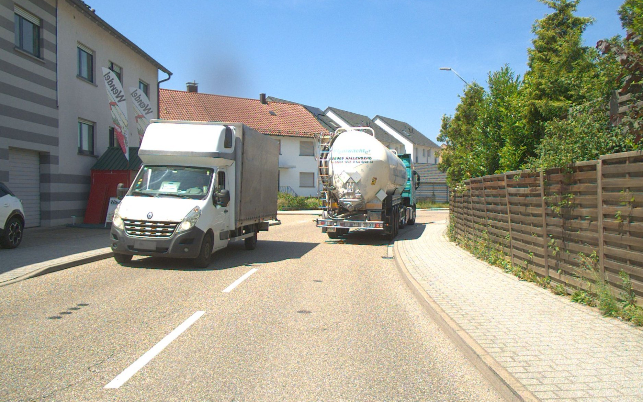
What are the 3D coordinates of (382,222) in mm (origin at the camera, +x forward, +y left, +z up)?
(18262, -1995, -668)

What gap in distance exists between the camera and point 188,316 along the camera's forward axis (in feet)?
23.5

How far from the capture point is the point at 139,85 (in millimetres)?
28105

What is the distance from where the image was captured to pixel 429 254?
14.3m

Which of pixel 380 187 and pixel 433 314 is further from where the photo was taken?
pixel 380 187

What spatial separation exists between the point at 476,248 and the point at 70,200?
48.0 ft

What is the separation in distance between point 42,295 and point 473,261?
28.0 feet

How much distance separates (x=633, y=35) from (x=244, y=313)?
5.65 m

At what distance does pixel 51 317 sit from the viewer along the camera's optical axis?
6.82m

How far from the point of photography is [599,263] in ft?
23.5

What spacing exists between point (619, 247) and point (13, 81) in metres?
16.8

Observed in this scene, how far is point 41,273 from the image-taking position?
31.8ft

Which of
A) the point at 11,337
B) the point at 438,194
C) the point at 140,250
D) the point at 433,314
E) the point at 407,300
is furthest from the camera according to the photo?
the point at 438,194

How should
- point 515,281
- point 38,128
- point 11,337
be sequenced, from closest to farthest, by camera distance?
point 11,337
point 515,281
point 38,128

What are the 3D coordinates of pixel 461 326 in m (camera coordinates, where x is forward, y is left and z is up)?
(6.39, -1.61, -1.39)

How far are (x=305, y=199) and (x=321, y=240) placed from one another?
26.9 m

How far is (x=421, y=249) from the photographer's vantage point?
52.2 ft

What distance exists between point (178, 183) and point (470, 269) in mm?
6634

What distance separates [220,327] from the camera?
6.78 metres

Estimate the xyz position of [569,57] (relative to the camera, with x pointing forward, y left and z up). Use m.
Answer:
(11.82, -5.30, 2.92)

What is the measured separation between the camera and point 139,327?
643 centimetres

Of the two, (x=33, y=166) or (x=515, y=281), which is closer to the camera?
(x=515, y=281)

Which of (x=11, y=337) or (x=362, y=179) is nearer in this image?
(x=11, y=337)
